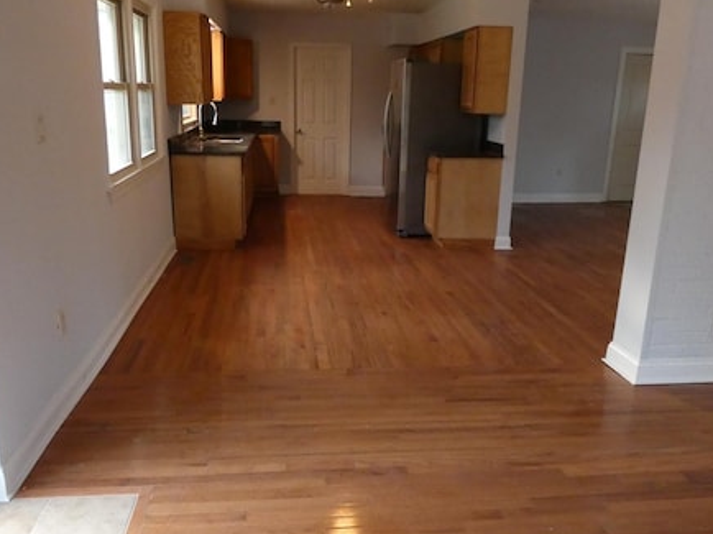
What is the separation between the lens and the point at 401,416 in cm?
270

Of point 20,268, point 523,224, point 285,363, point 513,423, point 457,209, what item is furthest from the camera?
point 523,224

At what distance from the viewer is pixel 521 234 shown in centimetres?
631

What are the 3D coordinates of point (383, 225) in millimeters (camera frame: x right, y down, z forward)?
(295, -450, 6589)

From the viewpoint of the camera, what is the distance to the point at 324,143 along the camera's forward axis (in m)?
8.41

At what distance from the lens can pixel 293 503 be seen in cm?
210

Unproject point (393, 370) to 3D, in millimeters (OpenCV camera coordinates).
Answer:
(191, 537, 3136)

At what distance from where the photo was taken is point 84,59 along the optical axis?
299 centimetres

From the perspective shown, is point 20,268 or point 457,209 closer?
point 20,268

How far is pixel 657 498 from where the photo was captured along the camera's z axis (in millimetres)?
2194

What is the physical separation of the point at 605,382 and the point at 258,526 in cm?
194

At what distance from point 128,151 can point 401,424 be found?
103 inches

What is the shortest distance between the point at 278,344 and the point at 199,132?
4.17m

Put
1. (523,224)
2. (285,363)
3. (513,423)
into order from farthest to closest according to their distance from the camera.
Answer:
1. (523,224)
2. (285,363)
3. (513,423)

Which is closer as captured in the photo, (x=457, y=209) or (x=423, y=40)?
(x=457, y=209)

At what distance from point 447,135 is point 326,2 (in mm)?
2015

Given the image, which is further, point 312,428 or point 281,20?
point 281,20

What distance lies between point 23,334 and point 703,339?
3.13 metres

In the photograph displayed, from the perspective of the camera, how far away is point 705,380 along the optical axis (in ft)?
10.2

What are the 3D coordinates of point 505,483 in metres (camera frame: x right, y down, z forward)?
(0.55, 0.80, 2.25)

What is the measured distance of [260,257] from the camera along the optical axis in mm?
5202

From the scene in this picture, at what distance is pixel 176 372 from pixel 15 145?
52.2 inches

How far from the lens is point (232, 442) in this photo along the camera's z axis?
2.46 m
